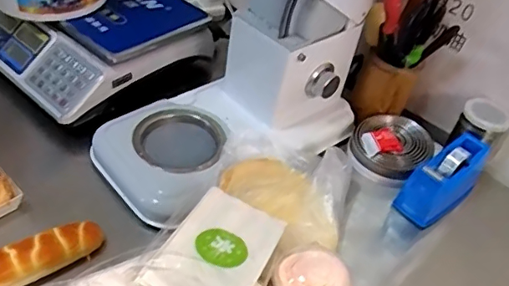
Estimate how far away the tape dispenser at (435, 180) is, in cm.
75.0
